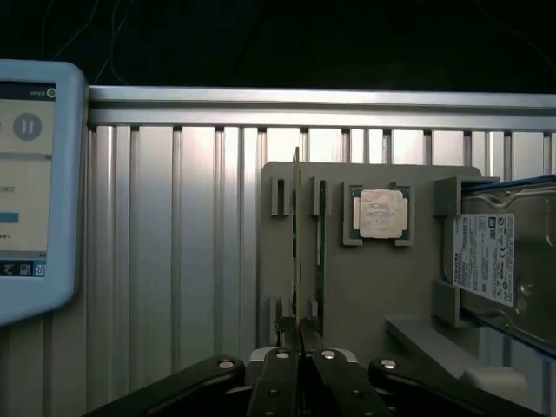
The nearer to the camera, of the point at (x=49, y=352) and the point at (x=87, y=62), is the point at (x=49, y=352).
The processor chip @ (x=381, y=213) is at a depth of 30.4cm.
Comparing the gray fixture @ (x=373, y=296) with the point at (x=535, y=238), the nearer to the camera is the point at (x=535, y=238).
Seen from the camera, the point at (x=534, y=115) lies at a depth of 33.2cm.
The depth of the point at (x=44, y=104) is 28.8cm.
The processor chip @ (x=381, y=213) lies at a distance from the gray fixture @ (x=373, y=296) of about 7.8cm.
